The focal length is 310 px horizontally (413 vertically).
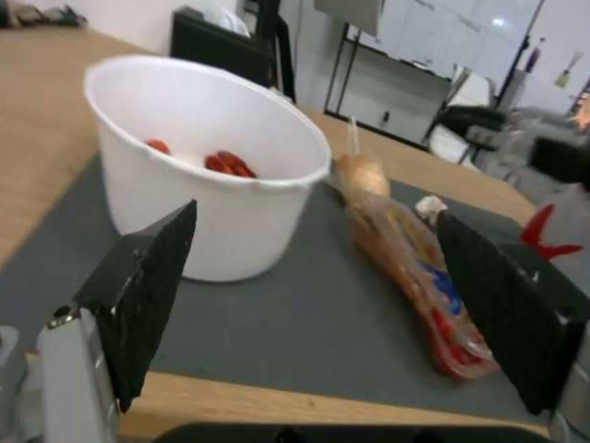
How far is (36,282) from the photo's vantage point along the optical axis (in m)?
0.22

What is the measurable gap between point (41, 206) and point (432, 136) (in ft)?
8.44

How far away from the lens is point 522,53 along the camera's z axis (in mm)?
2989

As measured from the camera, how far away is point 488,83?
8.473ft

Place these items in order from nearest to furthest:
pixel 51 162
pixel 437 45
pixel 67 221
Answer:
pixel 67 221 → pixel 51 162 → pixel 437 45

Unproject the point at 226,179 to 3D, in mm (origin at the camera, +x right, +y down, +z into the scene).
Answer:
(-47, -21, 213)

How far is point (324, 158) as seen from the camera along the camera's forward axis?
312 millimetres

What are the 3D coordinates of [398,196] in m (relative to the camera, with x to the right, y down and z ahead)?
(0.186, -0.034, 0.564)

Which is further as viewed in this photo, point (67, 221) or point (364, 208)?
point (364, 208)

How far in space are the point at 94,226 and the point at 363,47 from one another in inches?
112.32

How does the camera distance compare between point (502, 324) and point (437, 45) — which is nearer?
point (502, 324)

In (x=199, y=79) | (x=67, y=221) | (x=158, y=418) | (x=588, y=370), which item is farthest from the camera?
(x=199, y=79)

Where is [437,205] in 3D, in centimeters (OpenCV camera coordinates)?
(23.5, -2.1, 51.9)

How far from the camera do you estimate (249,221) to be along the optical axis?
0.804ft

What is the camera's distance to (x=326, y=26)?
281.0 centimetres

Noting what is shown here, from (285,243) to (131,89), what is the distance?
0.667 ft

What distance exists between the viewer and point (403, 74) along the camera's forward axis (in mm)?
3080

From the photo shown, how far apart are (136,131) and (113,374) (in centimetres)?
30.7

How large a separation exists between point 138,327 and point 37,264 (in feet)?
0.70

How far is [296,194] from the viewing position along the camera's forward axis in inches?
10.17

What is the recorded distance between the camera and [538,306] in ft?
0.26

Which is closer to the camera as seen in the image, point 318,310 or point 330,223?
point 318,310

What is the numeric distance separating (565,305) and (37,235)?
0.33 m
